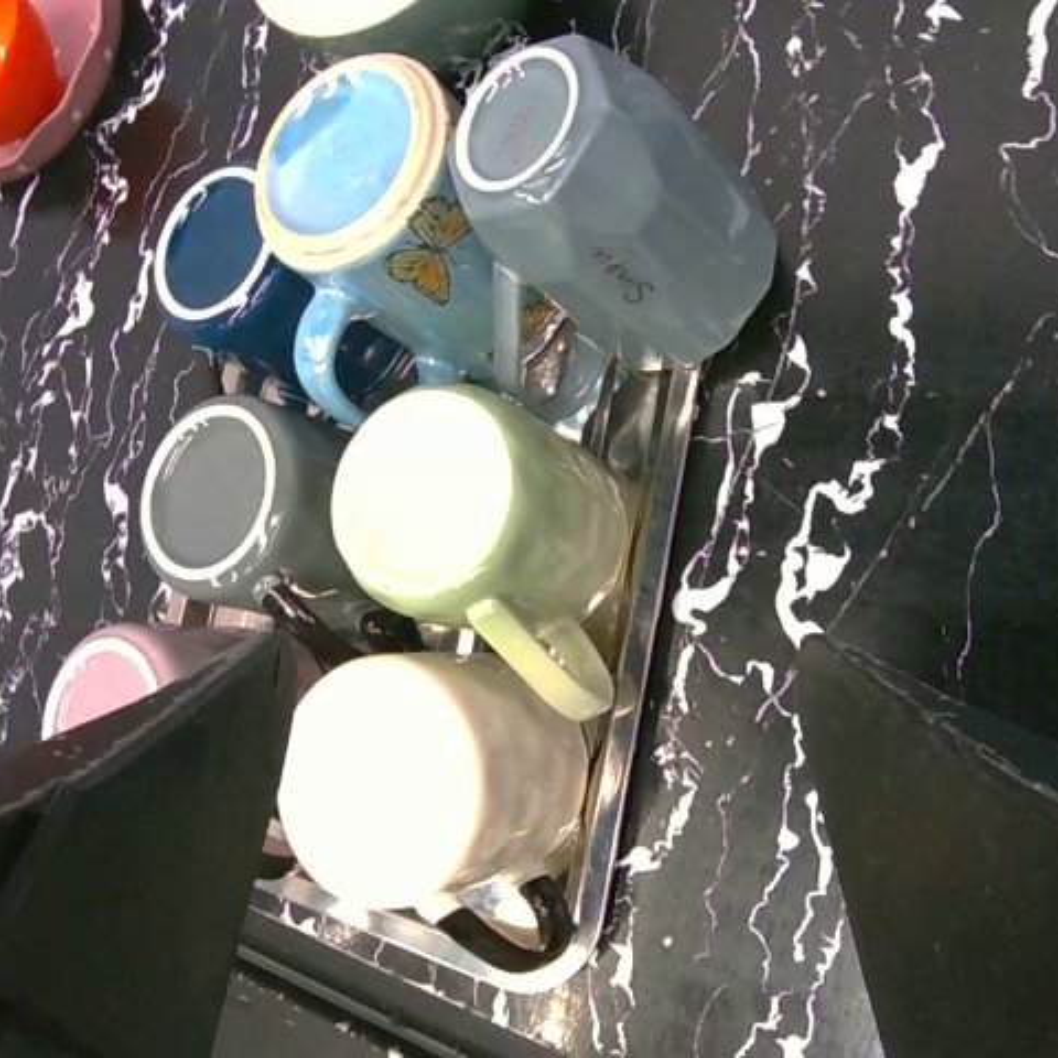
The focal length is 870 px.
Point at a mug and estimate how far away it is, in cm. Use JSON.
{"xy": [479, 519], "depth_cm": 27.9}
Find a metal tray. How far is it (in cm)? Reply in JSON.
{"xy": [635, 424], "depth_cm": 35.9}
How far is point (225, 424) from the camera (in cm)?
33.9
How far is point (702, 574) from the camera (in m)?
0.338
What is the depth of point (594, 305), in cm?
30.1
